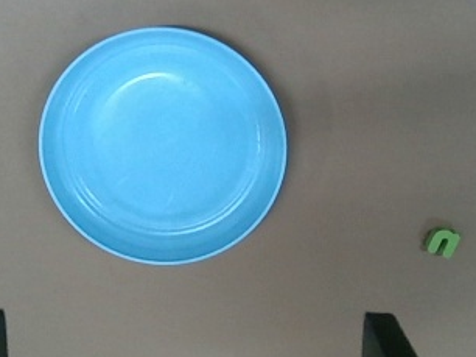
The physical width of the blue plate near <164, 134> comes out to 19.8 cm.
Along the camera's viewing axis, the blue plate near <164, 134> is 50.4 cm out.
